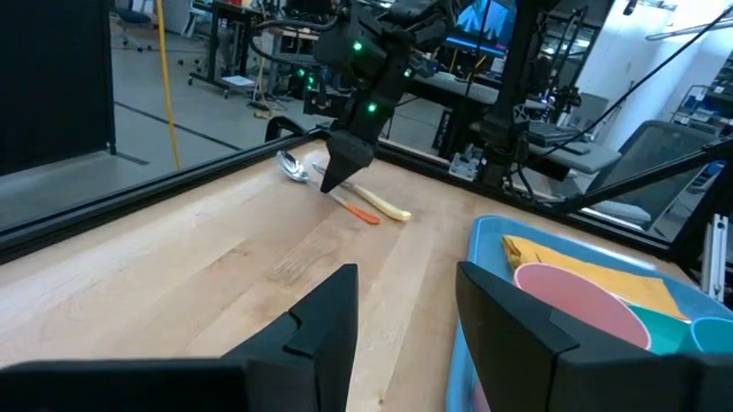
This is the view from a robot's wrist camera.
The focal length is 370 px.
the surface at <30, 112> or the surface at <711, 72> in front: the surface at <30, 112>
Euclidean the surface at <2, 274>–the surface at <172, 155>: 2.44 metres
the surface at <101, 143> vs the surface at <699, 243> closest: the surface at <699, 243>
